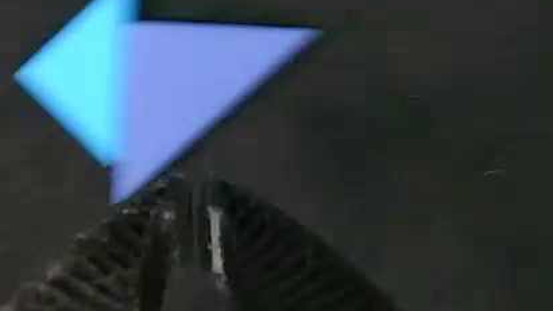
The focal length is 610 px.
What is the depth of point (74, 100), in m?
0.158
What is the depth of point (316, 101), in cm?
17.1
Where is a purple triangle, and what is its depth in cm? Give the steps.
Pixel: (189, 70)
Edges: (136, 24), (218, 119)
Apparent size = √((218 - 136)² + (119 - 24)²) = 125 px
Real size ≈ 3.2 cm
Distance from the camera = focal length × real size / apparent size = 610 × 3.2 / 125 = 15.6 cm
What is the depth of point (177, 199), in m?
0.118
